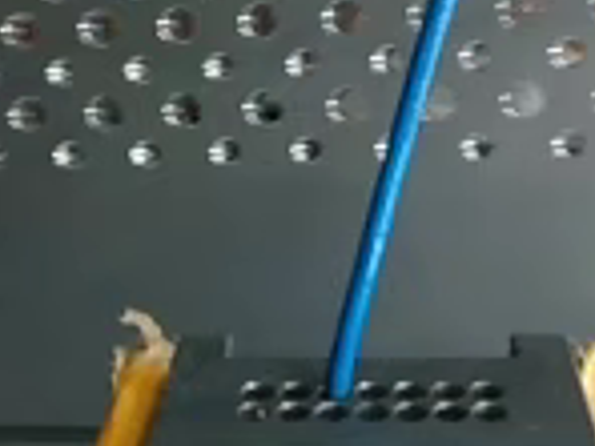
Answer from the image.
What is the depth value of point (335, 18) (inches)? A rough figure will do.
11 inches
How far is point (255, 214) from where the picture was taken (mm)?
284 millimeters
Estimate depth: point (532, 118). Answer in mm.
265 millimeters
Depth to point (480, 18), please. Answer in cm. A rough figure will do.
27 centimeters
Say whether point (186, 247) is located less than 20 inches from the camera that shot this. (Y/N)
Y
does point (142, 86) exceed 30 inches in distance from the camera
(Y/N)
N
